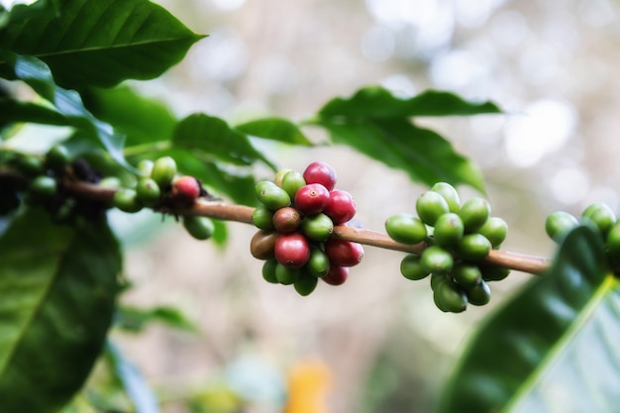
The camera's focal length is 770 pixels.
How far off is the red coffee cherry at (344, 252) from whoever took this picture (meters)? 0.276 m
So how far away from us is the cluster of coffee cherries at (303, 229) in this picture (meters)? 0.278 m
how far away is the green coffee cherry at (405, 229) from the camera in this shot
[meters] 0.256 m
In three-dimensional space, how far apart are the surface at (602, 316) and the red coffee cherry at (344, 252) (meters)? 0.090 m
I need to know if the surface at (79, 235) is closer than 0.2 m to the camera. Answer yes or no. no
Estimate depth: the surface at (550, 295). [meters] 0.226 m
how far the cluster of coffee cherries at (303, 229) from the surface at (79, 235)
[meters] 0.144 m
Checking: how far is the surface at (604, 310) from my camera right now (meters)? 0.232 m
